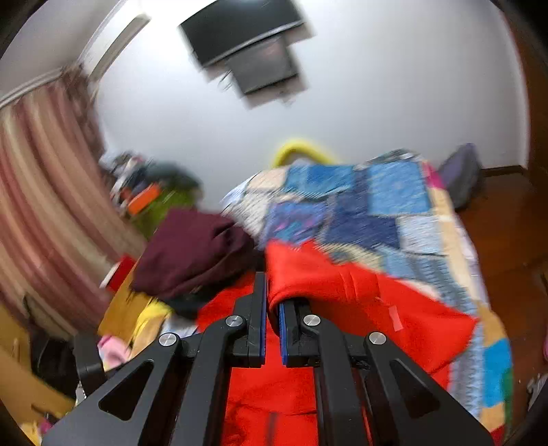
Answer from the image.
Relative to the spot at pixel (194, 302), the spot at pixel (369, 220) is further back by three inches.
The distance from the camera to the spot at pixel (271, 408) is eight inches.
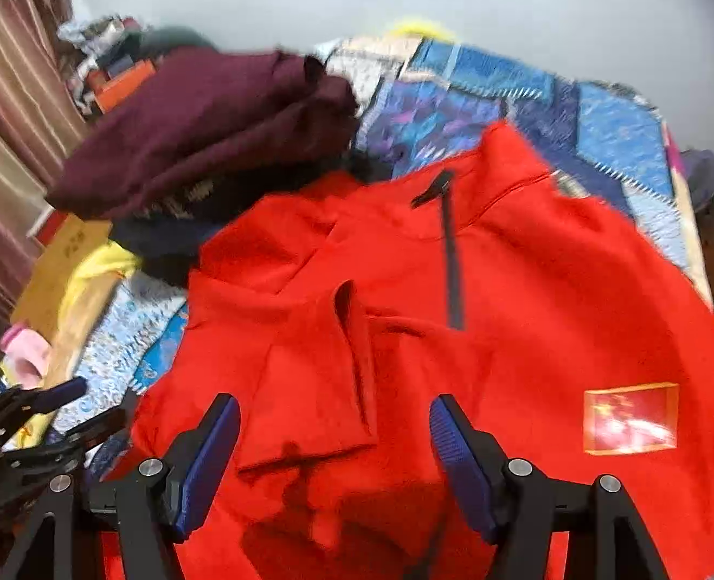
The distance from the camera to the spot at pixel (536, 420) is six inches.
